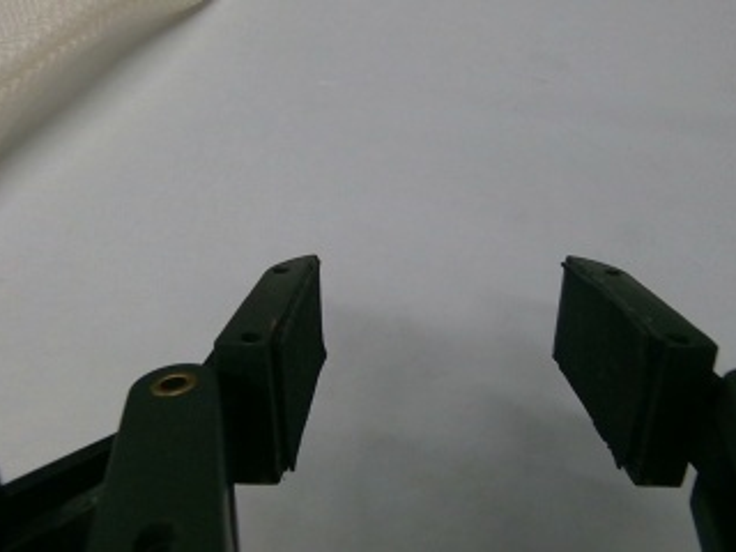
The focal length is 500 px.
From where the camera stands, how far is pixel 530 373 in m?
0.124

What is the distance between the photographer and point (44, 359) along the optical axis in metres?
0.143

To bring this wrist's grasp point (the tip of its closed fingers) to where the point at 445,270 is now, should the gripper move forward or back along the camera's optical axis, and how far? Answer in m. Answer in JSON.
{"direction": "forward", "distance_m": 0.036}

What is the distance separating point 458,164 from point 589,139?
0.049m

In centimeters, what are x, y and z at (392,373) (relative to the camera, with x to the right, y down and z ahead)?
(0.6, 2.5, 12.9)

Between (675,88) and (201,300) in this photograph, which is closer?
(201,300)

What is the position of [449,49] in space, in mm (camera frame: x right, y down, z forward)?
(37, -102, 221)

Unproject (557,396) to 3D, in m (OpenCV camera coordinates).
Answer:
(0.047, 0.030, 0.119)

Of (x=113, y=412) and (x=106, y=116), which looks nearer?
(x=113, y=412)

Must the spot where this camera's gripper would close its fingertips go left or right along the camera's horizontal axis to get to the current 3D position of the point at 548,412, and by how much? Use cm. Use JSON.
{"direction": "right", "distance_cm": 2.8}

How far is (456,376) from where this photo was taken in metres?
0.126

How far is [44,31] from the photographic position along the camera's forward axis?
232 millimetres

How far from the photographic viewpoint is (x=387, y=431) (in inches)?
4.70

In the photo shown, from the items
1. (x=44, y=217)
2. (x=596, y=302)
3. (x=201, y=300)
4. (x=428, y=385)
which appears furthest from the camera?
(x=44, y=217)

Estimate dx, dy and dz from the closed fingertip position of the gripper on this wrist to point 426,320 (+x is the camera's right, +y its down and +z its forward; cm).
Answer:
(0.1, 0.4, 2.6)

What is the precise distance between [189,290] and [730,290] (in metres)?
0.155

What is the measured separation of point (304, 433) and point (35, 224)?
0.419 ft

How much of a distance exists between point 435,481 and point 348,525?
0.021 meters

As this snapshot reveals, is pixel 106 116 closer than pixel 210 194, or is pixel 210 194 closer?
pixel 210 194

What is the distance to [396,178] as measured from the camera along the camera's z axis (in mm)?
174

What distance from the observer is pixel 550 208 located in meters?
0.157

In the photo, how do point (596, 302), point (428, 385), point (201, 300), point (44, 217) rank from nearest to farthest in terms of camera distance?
point (596, 302) < point (428, 385) < point (201, 300) < point (44, 217)

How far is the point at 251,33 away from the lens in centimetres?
24.7

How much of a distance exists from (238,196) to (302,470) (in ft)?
0.327

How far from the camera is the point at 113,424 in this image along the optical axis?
0.129 meters

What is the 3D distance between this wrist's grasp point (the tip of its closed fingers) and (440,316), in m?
0.026

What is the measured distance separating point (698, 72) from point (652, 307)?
17.0 cm
